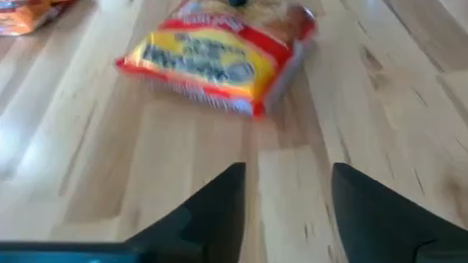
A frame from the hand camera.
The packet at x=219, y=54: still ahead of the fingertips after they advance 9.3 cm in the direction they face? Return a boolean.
True
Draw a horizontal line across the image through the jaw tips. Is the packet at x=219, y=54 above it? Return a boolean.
True
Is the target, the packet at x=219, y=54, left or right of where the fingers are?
Left
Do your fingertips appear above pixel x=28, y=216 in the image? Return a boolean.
True
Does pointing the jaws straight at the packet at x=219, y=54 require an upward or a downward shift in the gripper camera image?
Up
